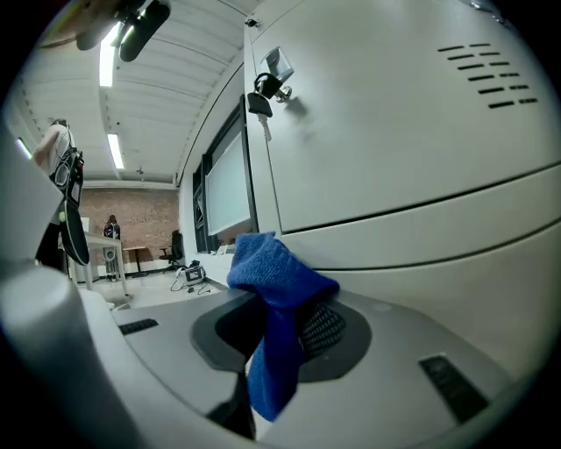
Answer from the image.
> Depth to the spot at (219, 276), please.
I'd say 4.3 ft.
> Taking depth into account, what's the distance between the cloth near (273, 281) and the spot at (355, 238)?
Straight line: 0.2 ft.
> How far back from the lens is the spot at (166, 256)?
9.7 ft or so.
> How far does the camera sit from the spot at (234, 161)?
Depth: 5.7 ft.
